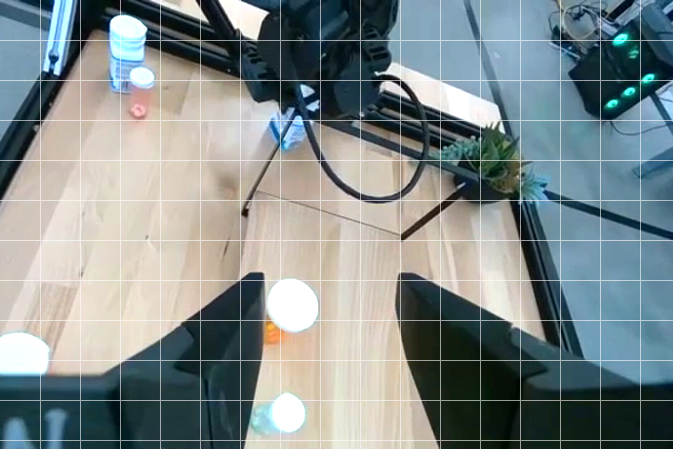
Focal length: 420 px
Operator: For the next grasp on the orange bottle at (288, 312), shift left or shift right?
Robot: Left.
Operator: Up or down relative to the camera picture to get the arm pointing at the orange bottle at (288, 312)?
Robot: Down.
